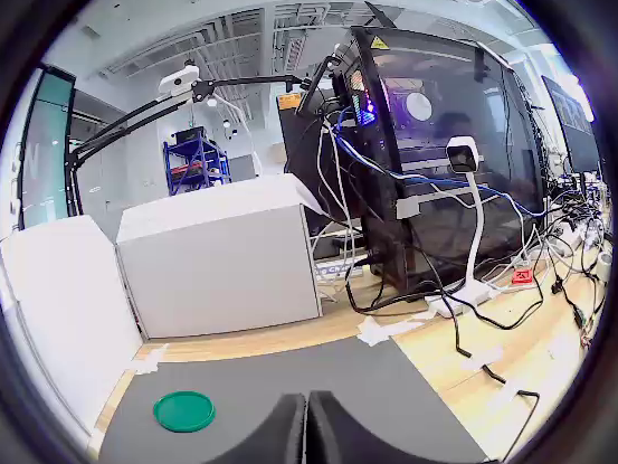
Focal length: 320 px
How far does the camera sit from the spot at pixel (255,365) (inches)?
15.3 in

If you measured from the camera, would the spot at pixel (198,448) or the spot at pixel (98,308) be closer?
the spot at pixel (198,448)

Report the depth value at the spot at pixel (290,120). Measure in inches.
24.2 in

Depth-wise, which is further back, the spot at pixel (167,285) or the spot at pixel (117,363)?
the spot at pixel (167,285)

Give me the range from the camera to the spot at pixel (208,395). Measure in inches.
12.5 in

